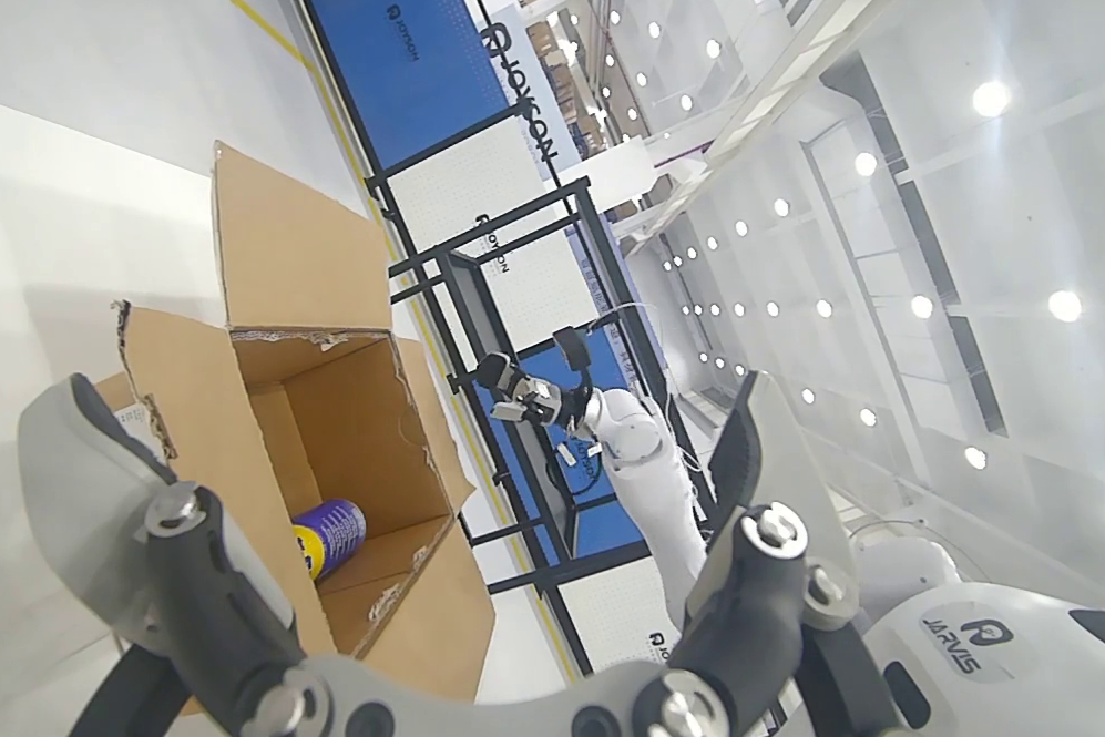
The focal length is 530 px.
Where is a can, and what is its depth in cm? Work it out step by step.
Location: (327, 534)
Opposite edges: (317, 505), (345, 561)
Apparent size = sqrt((345 - 317)^2 + (561 - 505)^2) = 63 px
Real size: about 6.4 cm
Depth = focal length * real size / apparent size = 530 * 6.4 / 63 = 53.8 cm
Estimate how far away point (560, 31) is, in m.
5.547
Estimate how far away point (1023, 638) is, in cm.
36.0
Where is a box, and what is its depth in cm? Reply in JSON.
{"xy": [340, 426], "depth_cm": 64.0}
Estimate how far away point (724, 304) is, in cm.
624.3
